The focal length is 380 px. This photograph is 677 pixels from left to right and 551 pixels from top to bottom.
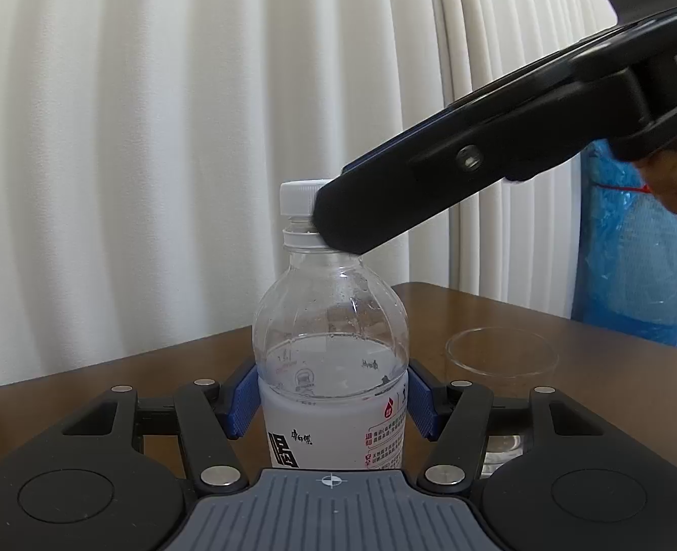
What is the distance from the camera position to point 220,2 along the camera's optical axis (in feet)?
1.43

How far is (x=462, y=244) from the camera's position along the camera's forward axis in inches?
28.75

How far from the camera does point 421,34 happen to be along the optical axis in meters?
0.64

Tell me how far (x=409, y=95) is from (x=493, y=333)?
1.539ft

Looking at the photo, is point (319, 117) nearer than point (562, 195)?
Yes

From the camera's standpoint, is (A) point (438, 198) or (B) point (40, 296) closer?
(A) point (438, 198)

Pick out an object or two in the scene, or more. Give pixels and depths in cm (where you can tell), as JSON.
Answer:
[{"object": "white pleated curtain", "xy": [180, 121], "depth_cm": 44.5}, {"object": "bottle", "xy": [330, 349], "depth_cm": 10.9}, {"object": "brown wooden table", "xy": [509, 314], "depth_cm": 49.7}, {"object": "clear glass", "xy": [502, 354]}]

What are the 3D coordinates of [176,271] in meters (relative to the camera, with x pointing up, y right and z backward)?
(0.006, -0.216, -0.476)

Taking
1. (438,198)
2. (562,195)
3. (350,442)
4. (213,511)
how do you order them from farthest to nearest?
(562,195), (350,442), (438,198), (213,511)

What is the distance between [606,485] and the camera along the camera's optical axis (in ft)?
0.16

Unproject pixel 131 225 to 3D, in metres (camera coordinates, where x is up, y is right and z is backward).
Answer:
(0.064, -0.262, -0.429)

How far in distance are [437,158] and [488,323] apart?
44.8 centimetres

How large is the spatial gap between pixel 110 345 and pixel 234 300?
0.632ft

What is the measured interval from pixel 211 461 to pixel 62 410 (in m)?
0.35

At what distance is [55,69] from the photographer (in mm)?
319

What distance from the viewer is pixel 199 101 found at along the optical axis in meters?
0.46

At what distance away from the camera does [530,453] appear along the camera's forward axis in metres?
0.06

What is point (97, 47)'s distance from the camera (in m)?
0.35
